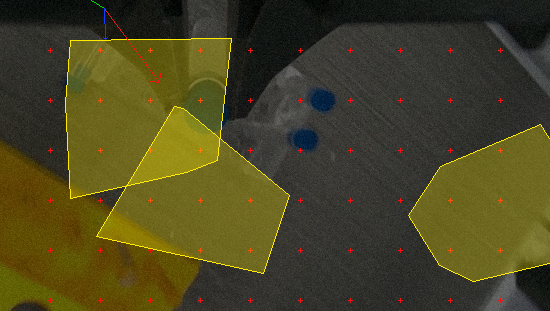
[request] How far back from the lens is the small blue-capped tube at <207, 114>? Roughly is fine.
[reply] 0.14 metres, roughly.
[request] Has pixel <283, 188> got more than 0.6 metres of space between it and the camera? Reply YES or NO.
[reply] NO
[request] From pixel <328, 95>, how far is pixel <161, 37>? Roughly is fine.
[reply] About 0.21 metres apart.
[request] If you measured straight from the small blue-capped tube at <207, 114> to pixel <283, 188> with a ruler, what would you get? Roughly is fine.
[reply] About 0.25 metres.
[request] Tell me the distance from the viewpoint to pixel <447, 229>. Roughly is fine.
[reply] Depth: 0.45 metres.
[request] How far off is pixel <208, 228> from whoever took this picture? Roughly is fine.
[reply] Pixel <208, 228> sits about 0.36 metres away.
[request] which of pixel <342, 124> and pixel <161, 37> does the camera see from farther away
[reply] Pixel <342, 124> is more distant.
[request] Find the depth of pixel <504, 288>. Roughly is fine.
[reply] About 0.50 metres from the camera.
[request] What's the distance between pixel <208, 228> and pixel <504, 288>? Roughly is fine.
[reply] ~0.31 metres
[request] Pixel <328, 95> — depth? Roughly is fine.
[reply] Looks like 0.29 metres.
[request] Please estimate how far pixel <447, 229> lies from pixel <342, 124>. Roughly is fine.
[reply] Approximately 0.14 metres.
